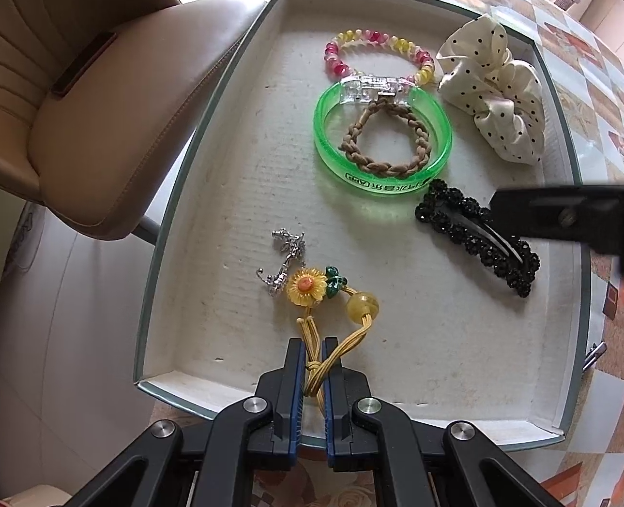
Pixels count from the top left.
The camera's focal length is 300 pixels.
Prompt: Give the depth of the spot at (144, 353) relative to the camera. I need it in meters. Leave out the unit.
Response: 0.108

Prompt: Would the spot at (90, 374) be more than 2m from the camera in this shot? (Y/N)
Response: N

Prompt: The spot at (67, 215): more than 0.6m from the lens or not? (Y/N)
Response: N

Prompt: I'd like the distance from the camera to the spot at (555, 214). I need it in meters. Leave out the unit.
Response: 0.073

Prompt: The spot at (437, 322) is how far from the camera, in meters? Leave out the unit.
Response: 0.135

Prompt: Is the spot at (373, 86) nearer to the point the photo was taken from than the spot at (114, 182)? (Y/N)
Response: Y

